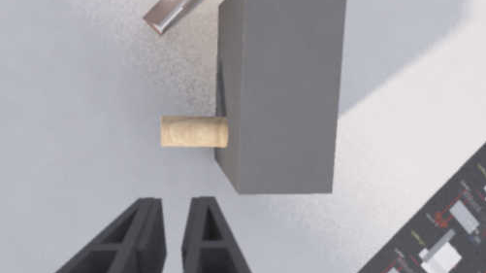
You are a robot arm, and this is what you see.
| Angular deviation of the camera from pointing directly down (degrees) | 13 |
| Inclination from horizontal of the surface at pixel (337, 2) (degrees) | 0 |
